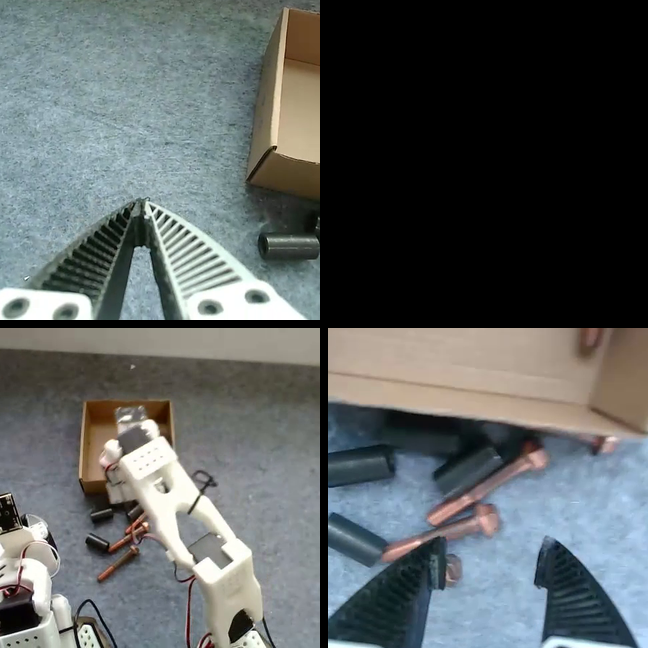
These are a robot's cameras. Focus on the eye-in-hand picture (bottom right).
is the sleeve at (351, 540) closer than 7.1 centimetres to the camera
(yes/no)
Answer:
no
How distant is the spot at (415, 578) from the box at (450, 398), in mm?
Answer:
Approximately 73 millimetres.
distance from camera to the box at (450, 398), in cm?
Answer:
It's roughly 13.3 centimetres from the lens.
